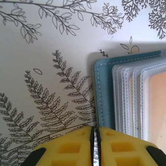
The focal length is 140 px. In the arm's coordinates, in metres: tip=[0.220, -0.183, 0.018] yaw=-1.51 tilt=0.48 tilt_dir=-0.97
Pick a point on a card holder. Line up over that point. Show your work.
Card holder: at (103, 93)
Where the gripper would land: (93, 128)
Error right in the image ~ 0.005 m
Error up in the image ~ 0.028 m
Image right, in the arm's axes = (cos(yaw), sin(yaw)) = (cos(-1.51), sin(-1.51)) = (0.061, -0.998)
Image up, in the arm's axes = (-sin(yaw), cos(yaw)) = (0.998, 0.061)
Move = error right * image right + error up * image up = 0.005 * (0.061, -0.998) + 0.028 * (0.998, 0.061) = (0.028, -0.003) m
Target = tip + move = (0.220, -0.183) + (0.028, -0.003) = (0.248, -0.186) m
Length of the move = sqrt(0.028**2 + (-0.003)**2) = 0.028 m
Lined up to begin with (within 0.02 m)? 0.028 >= 0.02, so no
